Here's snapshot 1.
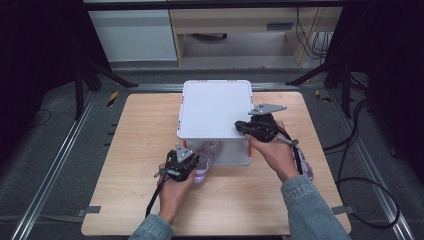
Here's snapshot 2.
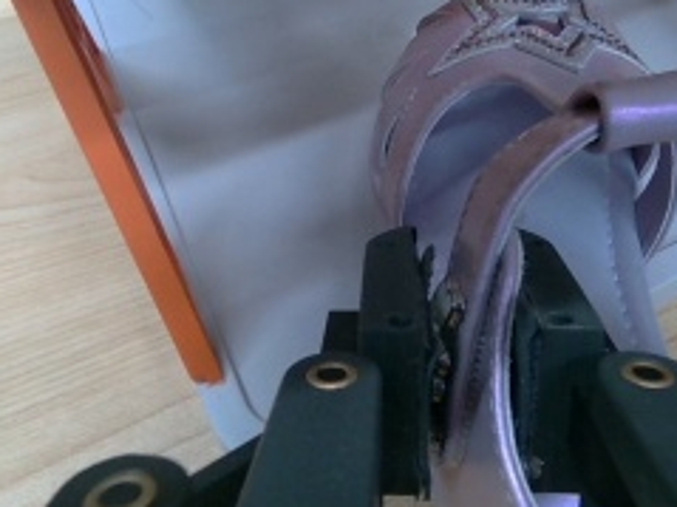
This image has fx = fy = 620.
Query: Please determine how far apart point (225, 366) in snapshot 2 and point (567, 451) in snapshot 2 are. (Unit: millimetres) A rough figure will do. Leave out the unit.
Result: 97
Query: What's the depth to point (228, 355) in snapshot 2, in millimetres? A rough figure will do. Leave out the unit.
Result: 158
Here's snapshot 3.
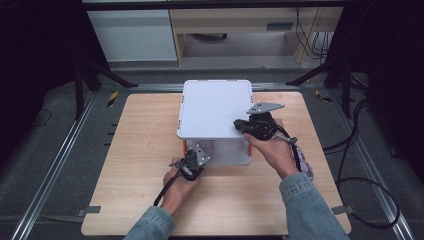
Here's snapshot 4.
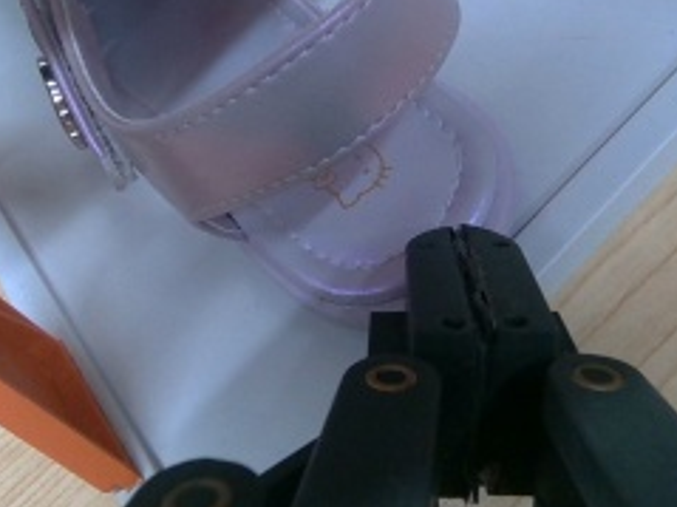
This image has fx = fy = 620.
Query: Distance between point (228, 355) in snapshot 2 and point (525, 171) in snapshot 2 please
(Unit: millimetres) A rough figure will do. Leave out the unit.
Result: 102
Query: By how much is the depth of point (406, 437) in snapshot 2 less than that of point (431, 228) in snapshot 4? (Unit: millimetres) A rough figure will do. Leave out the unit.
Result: 22
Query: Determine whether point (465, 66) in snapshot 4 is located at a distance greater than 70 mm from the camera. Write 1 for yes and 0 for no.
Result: 1
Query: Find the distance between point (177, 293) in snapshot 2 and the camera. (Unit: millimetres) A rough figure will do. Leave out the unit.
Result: 145
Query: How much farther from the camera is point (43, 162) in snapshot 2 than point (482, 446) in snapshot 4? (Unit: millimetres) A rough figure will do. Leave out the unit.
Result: 141
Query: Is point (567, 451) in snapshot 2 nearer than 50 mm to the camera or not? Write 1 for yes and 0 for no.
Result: 0
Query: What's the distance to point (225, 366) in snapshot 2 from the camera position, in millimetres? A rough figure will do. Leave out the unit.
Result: 155
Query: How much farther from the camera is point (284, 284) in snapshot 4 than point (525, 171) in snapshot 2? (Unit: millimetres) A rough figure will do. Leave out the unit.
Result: 46
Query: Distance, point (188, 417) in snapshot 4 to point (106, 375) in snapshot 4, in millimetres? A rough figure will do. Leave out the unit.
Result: 24
